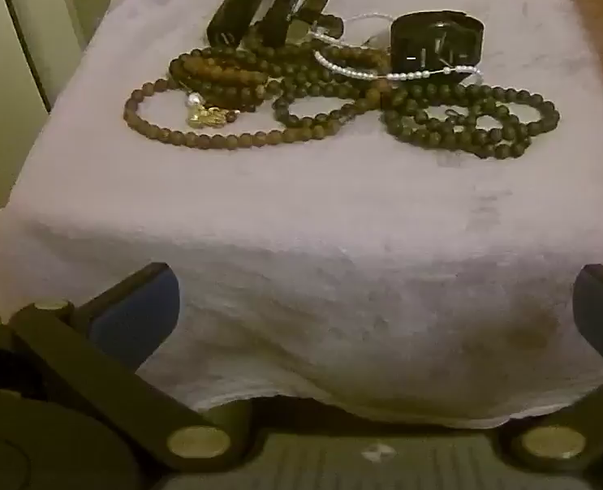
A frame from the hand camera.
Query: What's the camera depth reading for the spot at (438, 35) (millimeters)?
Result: 318 millimeters from the camera.
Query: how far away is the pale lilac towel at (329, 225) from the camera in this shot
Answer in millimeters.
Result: 285 millimeters or so.
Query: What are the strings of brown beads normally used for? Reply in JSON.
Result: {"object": "strings of brown beads", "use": "worn as jewelry or used as prayer beads"}
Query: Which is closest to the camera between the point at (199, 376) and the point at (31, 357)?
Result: Should be the point at (31, 357).
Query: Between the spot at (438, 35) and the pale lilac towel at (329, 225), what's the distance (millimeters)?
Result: Straight line: 129 millimeters.
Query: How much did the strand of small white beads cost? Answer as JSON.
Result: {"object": "strand of small white beads", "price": null, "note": "can't tell from the photo"}
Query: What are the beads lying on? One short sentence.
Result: They are lying on a pale, soft-looking cloth draped over something.
